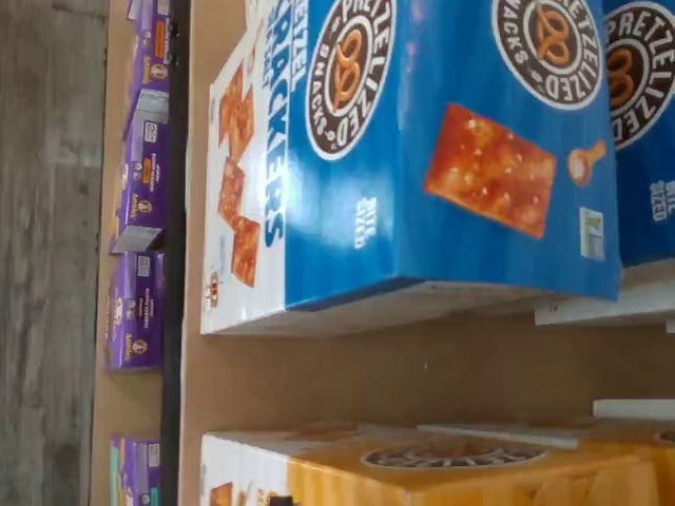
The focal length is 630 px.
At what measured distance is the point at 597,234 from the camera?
0.559 feet

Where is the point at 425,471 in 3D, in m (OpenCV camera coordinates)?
(0.019, 0.051, 0.157)

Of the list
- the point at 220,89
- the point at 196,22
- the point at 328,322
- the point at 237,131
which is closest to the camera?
the point at 328,322

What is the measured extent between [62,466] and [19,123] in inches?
20.60

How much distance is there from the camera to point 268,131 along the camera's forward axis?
25.0 cm

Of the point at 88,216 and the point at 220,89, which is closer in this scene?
the point at 220,89

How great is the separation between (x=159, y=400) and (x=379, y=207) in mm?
852

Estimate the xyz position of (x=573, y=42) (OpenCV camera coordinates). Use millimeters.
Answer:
(63, -62, 178)

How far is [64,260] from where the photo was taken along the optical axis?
98.4 cm

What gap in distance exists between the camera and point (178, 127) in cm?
39.0

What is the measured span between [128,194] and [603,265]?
0.706 metres

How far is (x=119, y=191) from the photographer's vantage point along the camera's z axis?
843 millimetres

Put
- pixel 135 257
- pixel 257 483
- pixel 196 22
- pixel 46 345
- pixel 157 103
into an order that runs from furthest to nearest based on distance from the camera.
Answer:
pixel 46 345
pixel 157 103
pixel 135 257
pixel 196 22
pixel 257 483

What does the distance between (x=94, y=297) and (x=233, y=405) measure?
2.417ft

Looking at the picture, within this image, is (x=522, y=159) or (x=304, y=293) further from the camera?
(x=304, y=293)

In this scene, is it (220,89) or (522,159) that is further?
(220,89)

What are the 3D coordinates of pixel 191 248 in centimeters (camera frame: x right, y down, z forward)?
(-8.4, -0.9, 34.4)

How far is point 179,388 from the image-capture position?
0.348m

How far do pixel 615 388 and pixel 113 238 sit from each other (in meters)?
0.694

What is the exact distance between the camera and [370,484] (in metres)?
0.154

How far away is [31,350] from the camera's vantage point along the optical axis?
94.2 centimetres

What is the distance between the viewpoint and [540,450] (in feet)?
0.596

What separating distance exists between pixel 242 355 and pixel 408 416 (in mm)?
108
